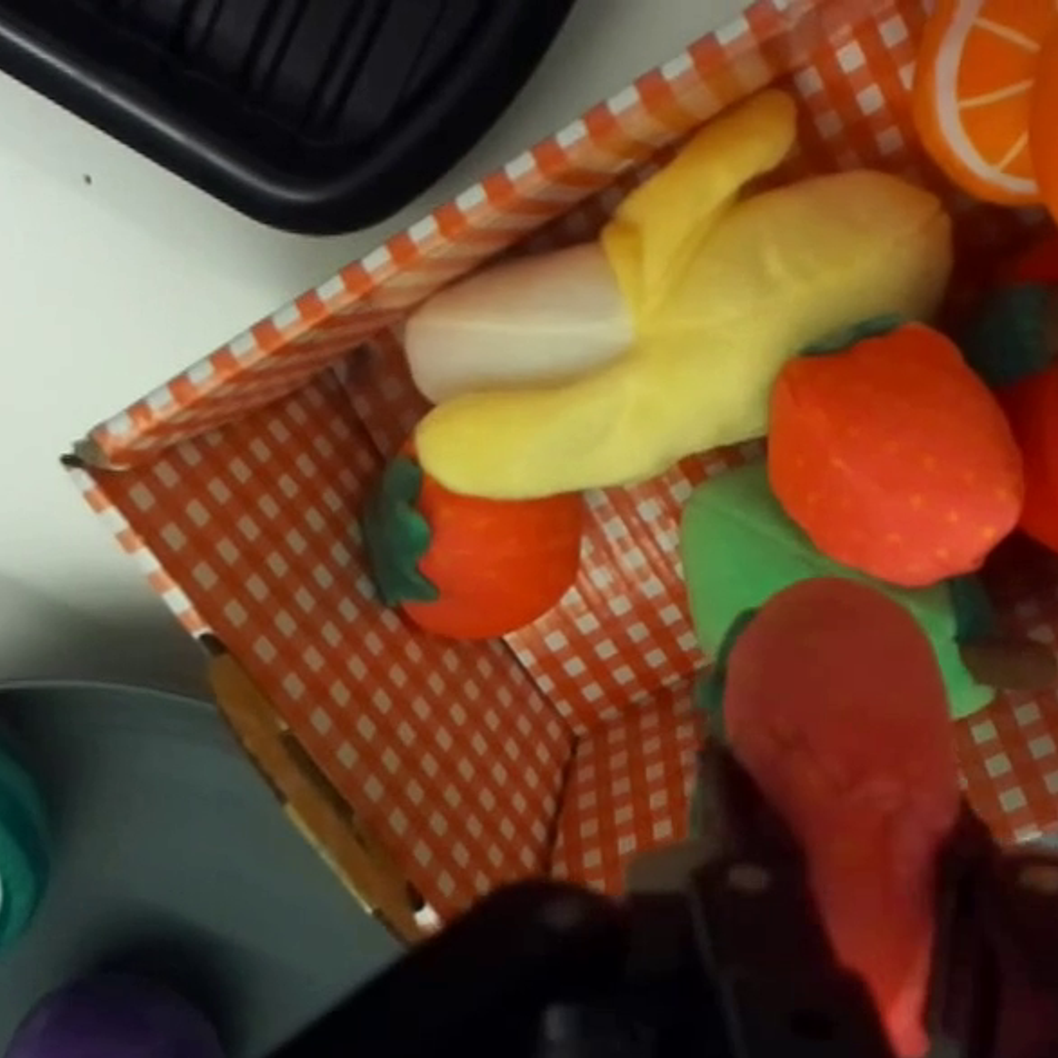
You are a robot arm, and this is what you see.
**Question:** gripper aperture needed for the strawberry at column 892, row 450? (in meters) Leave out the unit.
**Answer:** 0.049

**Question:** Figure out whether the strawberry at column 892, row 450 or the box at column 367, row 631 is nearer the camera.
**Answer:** strawberry

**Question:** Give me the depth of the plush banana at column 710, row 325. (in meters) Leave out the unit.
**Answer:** 0.285

